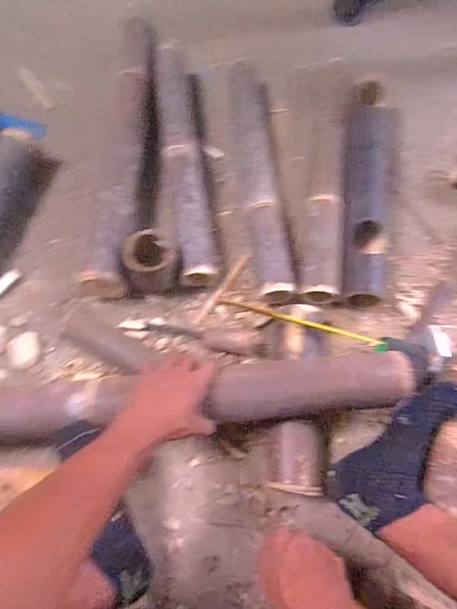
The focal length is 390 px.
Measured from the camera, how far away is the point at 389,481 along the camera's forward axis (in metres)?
0.52

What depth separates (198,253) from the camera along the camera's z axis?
0.69m

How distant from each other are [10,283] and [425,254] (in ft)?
2.50

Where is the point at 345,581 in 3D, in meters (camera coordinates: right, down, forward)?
(0.120, 0.286, 0.404)

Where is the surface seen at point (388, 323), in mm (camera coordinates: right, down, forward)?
(283, 34, 695)

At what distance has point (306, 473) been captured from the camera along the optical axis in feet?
1.80

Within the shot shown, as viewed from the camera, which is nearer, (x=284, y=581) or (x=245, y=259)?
(x=284, y=581)

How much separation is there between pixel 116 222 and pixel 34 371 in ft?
0.94

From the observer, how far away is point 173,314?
2.274ft

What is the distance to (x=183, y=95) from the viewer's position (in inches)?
33.33

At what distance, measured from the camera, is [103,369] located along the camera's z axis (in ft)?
2.14

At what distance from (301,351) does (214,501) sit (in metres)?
0.26

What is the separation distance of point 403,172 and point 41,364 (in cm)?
78.5

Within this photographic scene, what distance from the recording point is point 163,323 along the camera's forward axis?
68.2cm

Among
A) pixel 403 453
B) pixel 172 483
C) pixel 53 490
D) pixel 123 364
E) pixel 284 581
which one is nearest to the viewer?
pixel 53 490

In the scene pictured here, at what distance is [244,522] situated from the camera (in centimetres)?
57.2

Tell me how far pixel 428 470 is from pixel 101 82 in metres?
1.22

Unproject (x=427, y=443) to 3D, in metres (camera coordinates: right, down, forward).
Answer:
(0.268, 0.187, 0.529)

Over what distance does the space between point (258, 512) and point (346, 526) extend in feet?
0.42

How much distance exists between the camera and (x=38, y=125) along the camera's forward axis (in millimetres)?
857

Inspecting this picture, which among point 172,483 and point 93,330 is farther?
point 93,330

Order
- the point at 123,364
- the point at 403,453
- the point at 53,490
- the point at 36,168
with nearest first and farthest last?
1. the point at 53,490
2. the point at 403,453
3. the point at 123,364
4. the point at 36,168

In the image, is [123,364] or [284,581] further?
[123,364]
